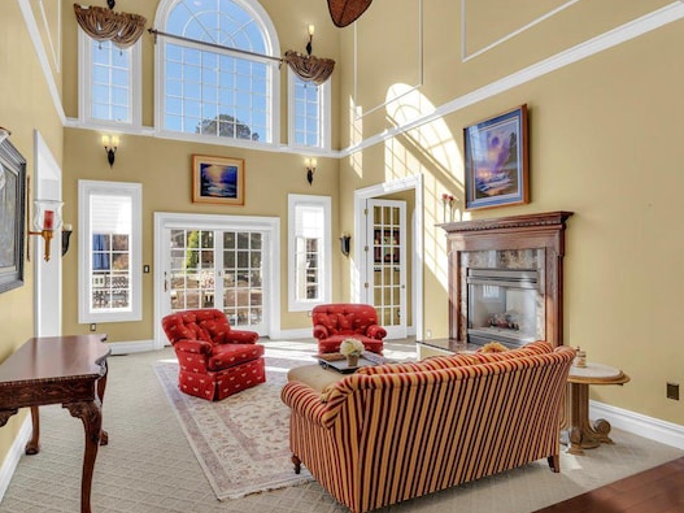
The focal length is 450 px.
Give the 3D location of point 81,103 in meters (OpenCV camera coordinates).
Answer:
(-3.86, -2.27, 6.48)

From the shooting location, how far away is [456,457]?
263cm

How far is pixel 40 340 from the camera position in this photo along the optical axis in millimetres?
3254

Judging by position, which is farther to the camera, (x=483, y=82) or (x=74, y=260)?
(x=74, y=260)

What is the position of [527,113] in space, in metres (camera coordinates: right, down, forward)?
(1.96, -1.51, 4.86)

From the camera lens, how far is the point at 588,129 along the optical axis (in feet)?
14.1

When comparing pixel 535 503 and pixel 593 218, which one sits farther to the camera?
pixel 593 218

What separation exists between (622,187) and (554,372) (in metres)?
2.09

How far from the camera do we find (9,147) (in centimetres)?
277

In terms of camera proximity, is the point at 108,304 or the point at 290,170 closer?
the point at 108,304

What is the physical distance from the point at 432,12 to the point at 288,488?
19.6 feet

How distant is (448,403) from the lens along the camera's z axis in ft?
7.98

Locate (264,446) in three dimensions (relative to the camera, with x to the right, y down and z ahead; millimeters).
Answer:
(-611, 1476, 3472)

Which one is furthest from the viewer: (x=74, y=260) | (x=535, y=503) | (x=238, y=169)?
(x=238, y=169)

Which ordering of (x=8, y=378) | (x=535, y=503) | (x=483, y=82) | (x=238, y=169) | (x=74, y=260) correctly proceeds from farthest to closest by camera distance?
(x=238, y=169)
(x=74, y=260)
(x=483, y=82)
(x=535, y=503)
(x=8, y=378)

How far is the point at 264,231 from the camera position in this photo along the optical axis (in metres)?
7.88

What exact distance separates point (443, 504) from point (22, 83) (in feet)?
14.0

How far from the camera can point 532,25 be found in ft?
15.5

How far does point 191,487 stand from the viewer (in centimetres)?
284

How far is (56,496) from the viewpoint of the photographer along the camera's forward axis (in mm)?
2682

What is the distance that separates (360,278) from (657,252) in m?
4.78

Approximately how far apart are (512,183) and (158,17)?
5.95m

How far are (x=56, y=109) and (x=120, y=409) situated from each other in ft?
12.7
